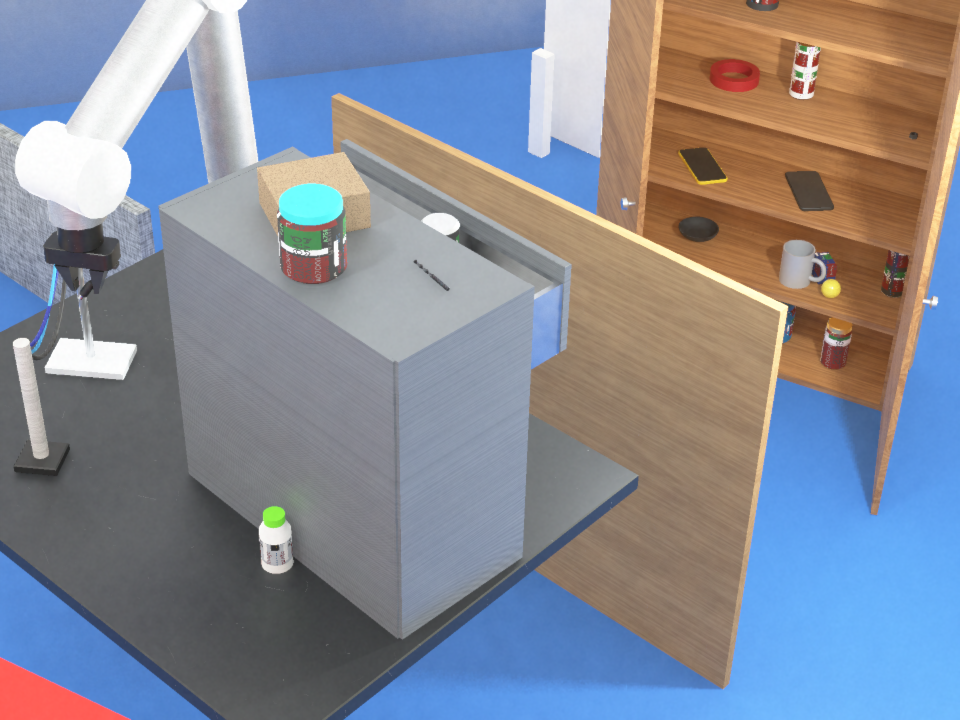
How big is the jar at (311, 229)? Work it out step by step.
Physical size ≈ 12.2 cm
Edges: (310, 184), (313, 283)
Size in the image = √((313 - 310)² + (283 - 184)²) = 99 px
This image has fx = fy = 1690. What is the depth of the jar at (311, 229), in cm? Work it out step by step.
Distance from the camera = focal length × physical size / size in the image = 1690 × 12.2 / 99 = 208.3 cm
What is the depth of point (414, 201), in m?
2.340
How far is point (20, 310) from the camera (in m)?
4.109
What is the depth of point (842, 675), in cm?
321.1
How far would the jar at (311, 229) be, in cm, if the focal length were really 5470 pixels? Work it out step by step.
Distance from the camera = focal length × physical size / size in the image = 5470 × 12.2 / 99 = 674.1 cm
